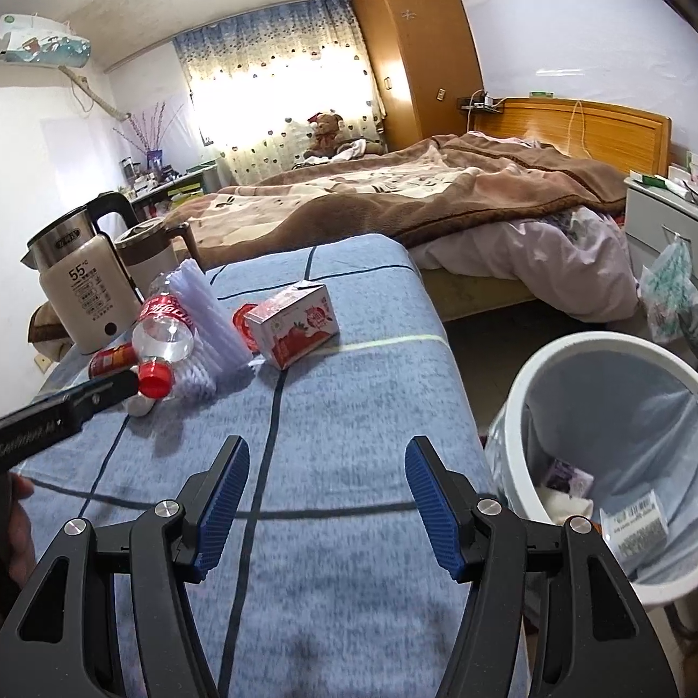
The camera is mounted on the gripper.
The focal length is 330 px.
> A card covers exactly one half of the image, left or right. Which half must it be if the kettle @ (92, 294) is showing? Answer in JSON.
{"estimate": "right"}
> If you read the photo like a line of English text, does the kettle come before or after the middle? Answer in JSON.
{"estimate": "before"}
